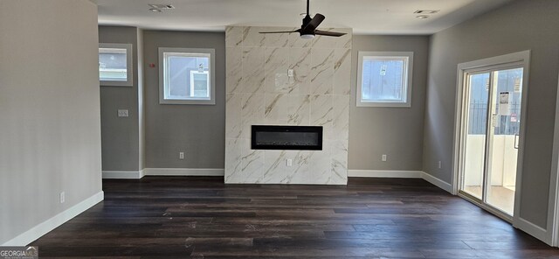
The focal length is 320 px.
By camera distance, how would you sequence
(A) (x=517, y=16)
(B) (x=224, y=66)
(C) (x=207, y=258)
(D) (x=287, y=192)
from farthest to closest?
(B) (x=224, y=66) > (D) (x=287, y=192) > (A) (x=517, y=16) > (C) (x=207, y=258)

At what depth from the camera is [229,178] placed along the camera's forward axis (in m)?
5.81

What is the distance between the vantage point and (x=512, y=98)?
407 cm

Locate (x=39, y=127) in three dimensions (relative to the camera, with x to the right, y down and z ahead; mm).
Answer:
(-2487, -23, 3342)

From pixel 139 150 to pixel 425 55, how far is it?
5.74 metres

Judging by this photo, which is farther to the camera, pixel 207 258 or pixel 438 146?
pixel 438 146

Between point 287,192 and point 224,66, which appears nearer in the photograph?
point 287,192

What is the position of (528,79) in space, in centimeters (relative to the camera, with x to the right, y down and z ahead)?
(286, -58, 370)

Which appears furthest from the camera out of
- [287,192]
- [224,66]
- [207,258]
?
[224,66]

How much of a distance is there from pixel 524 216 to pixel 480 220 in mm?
480

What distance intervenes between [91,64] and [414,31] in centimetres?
526

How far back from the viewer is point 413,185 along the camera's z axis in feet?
19.1

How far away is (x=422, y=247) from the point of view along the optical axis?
3.28m

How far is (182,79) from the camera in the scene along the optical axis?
6254 millimetres

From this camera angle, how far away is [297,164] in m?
5.85

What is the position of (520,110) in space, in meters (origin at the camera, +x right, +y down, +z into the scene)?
(2.91, -0.23, 3.89)

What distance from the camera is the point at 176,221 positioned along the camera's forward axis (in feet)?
12.7

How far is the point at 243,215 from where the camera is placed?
162 inches

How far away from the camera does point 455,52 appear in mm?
5273

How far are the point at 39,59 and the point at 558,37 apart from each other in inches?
210

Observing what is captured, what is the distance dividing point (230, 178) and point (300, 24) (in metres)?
2.95

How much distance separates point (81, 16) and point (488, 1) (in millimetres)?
5088

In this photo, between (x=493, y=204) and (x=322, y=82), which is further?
(x=322, y=82)
